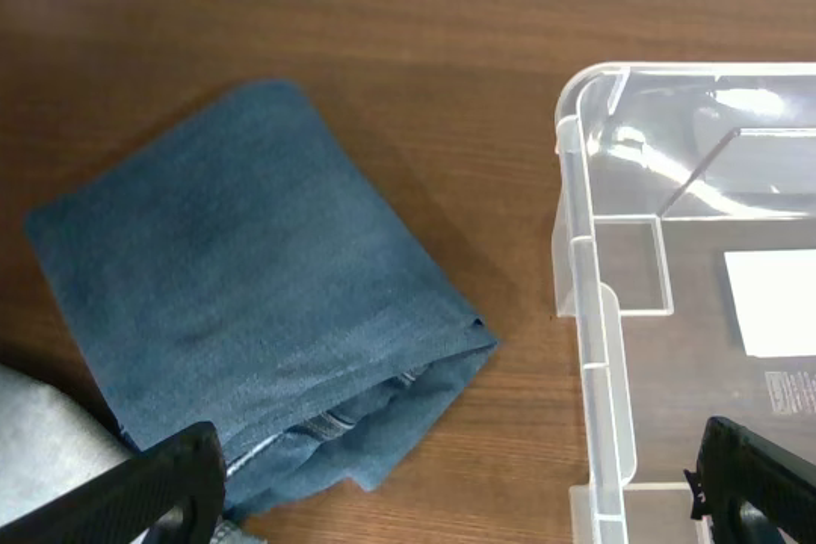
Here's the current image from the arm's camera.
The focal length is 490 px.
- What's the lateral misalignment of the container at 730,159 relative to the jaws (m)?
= right 0.152
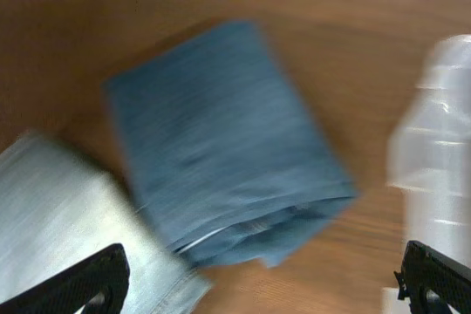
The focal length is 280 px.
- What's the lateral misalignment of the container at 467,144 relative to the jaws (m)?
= right 0.225
